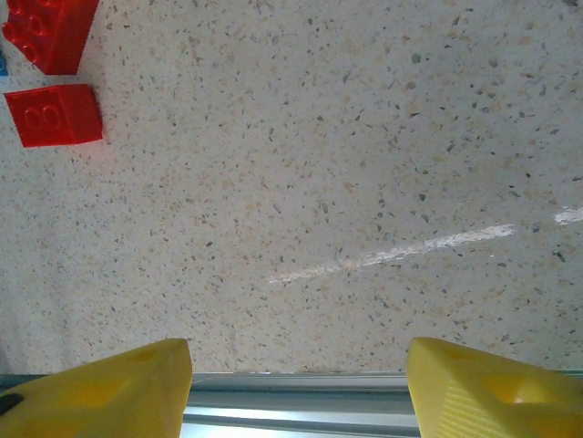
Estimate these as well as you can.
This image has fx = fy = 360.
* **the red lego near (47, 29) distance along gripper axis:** 136 mm
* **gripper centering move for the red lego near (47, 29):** 127 mm left / 81 mm up
